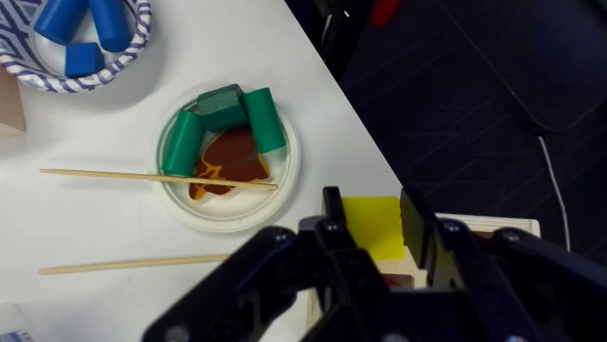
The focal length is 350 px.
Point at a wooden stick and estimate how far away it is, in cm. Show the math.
Pixel: (157, 177)
Endpoints: (40, 169), (277, 186)
Size in pixels = sqrt((277 - 40)^2 + (186 - 169)^2) = 238 px
Actual size: about 22.6 cm
Depth = focal length * actual size / size in pixels = 350 * 22.6 / 238 = 33.2 cm
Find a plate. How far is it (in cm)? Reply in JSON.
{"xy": [223, 223], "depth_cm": 34.2}
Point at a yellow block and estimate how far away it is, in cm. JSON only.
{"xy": [375, 227], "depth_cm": 17.2}
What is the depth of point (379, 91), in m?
1.256
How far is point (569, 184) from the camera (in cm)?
128.3
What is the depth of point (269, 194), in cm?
36.0
